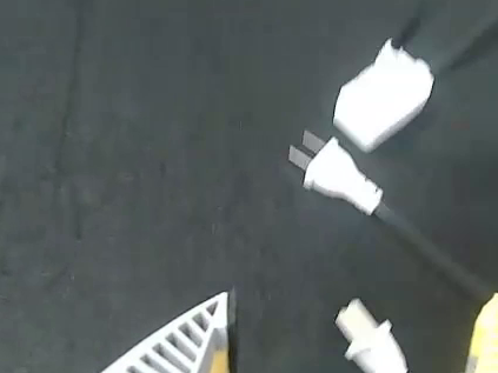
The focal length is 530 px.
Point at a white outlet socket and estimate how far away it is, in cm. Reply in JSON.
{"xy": [382, 101], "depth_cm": 27.2}
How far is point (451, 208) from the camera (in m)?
0.27
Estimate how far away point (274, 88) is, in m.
0.29
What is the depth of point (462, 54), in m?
0.30
